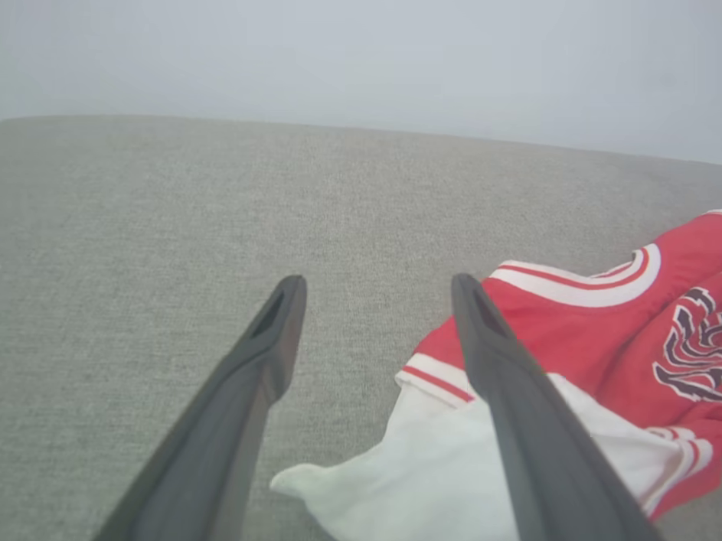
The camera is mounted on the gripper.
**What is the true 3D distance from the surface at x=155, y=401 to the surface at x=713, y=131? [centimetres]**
They're about 91.1 centimetres apart.

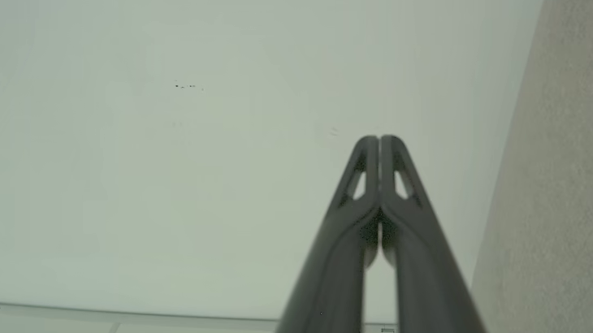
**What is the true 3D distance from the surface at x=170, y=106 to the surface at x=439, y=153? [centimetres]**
They're about 48.9 centimetres apart.

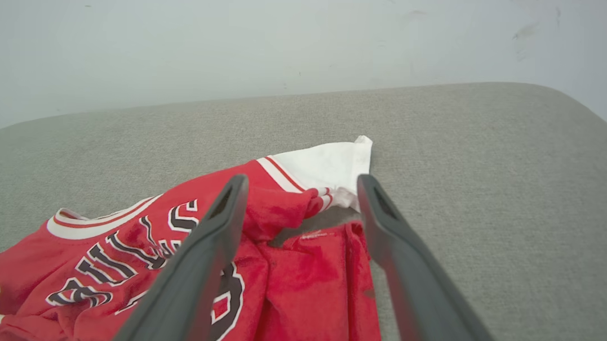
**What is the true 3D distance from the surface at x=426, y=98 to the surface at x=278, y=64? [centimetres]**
They're about 32.3 centimetres apart.

